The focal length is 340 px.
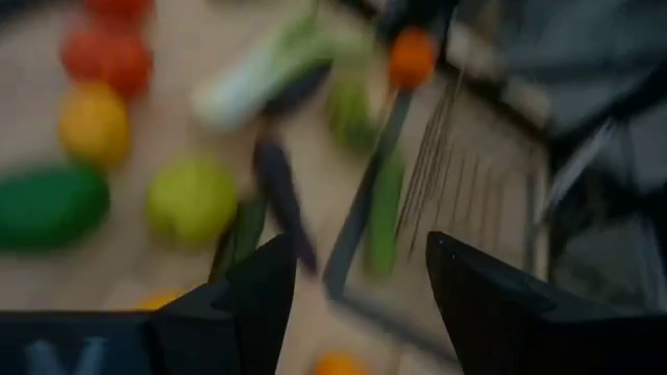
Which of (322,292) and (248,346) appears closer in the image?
(248,346)

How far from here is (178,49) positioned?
1.324 feet

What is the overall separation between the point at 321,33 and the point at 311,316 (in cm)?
38.2

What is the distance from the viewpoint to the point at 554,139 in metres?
0.64

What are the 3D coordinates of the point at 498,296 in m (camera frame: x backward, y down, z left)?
(-0.068, 0.021, -0.033)

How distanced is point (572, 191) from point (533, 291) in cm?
76.4

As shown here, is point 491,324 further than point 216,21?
No

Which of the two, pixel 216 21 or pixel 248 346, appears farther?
pixel 216 21

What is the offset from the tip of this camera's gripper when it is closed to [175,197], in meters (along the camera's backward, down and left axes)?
(-0.157, -0.014, 0.137)

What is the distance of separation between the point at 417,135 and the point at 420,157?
0.130 feet

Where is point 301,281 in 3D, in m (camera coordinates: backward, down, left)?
(-0.343, 0.093, 0.035)

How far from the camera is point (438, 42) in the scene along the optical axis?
24.21 inches

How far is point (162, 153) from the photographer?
34.1 cm

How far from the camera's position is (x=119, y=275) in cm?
28.2

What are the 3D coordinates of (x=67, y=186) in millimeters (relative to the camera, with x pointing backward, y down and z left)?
(-242, -3, 195)

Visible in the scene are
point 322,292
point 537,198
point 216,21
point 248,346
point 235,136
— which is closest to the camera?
point 248,346

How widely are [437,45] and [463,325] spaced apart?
62.2cm

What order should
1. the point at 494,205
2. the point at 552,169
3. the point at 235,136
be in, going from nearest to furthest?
the point at 235,136 < the point at 494,205 < the point at 552,169

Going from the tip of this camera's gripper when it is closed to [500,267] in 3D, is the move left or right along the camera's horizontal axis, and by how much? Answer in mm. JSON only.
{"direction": "right", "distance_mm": 29}

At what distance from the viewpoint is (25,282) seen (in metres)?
0.26

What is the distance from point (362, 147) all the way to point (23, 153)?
338 mm

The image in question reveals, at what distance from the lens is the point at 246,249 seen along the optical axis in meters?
0.31

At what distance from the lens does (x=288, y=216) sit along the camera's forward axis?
353 mm

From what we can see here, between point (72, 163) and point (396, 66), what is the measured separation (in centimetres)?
44.4

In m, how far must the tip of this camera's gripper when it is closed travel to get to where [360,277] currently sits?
0.27

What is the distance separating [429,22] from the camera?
0.58 m

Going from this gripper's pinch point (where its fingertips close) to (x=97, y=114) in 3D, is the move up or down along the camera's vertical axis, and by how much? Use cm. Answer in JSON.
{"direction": "up", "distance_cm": 8.4}
